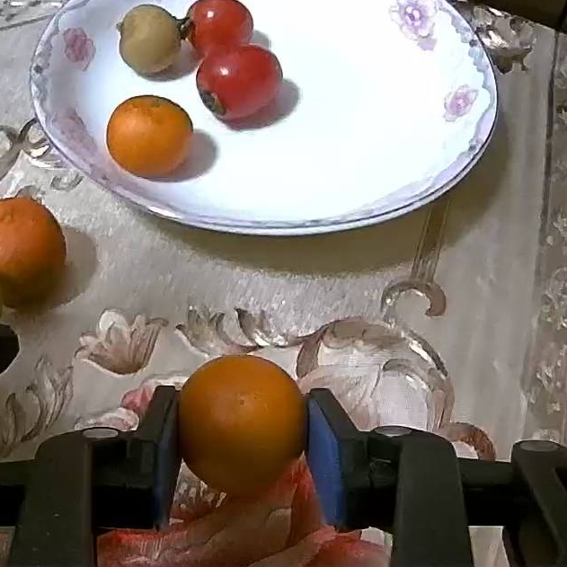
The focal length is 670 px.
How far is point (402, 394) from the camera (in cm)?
20.2
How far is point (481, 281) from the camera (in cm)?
22.9
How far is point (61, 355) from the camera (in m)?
0.207
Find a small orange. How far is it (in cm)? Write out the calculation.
Position in the image: (147, 134)
Edge pixels: (109, 123), (188, 149)
Span in pixels = √((188 − 109)² + (149 − 123)²) = 83 px
Real span ≈ 3.0 cm
Distance = focal length × real span / span in pixels = 670 × 3.0 / 83 = 24.2 cm
